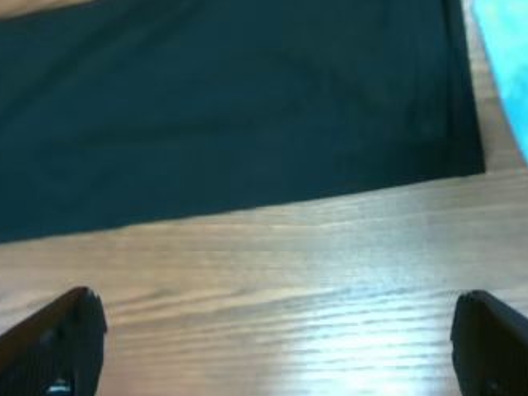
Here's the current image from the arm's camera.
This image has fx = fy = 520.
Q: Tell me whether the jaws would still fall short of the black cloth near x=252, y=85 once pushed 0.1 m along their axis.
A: yes
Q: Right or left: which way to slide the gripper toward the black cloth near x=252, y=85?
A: Left, judging by the image.
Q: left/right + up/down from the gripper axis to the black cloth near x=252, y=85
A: It's 0.021 m to the left and 0.061 m down.
